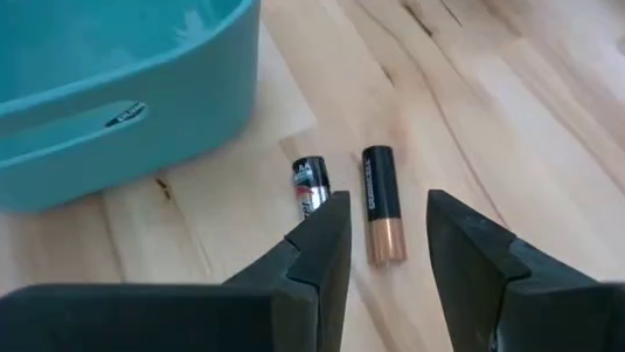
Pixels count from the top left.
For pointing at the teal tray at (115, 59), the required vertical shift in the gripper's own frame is up.
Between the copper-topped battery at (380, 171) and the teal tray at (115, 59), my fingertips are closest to the copper-topped battery.
